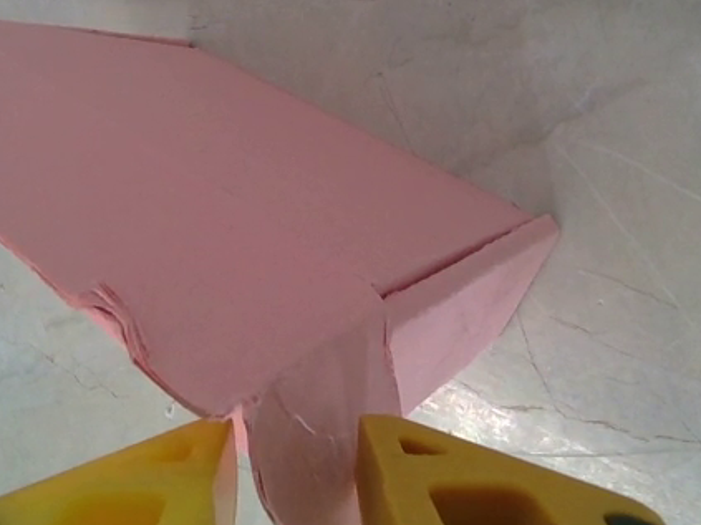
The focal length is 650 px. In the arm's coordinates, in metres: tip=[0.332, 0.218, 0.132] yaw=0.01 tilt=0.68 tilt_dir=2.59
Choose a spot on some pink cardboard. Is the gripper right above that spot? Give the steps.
Pink cardboard: at (297, 275)
Where the gripper would land: (294, 452)
Gap right in the image ≈ -0.007 m
Gap up in the image ≈ 0.023 m
Image right, in the arm's axes = (cos(yaw), sin(yaw)) = (cos(0.01), sin(0.01)) = (1.000, 0.010)
Image up, in the arm's axes = (-sin(yaw), cos(yaw)) = (-0.010, 1.000)
Move = gap right × image right + gap up × image up = -0.007 × (1.000, 0.010) + 0.023 × (-0.010, 1.000) = (-0.007, 0.023) m
Target = tip + move = (0.332, 0.218) + (-0.007, 0.023) = (0.325, 0.241) m
Length of the move = √((-0.007)² + 0.023²) = 0.024 m
Lined up (within 0.02 m)? 0.024 ≥ 0.02, so no
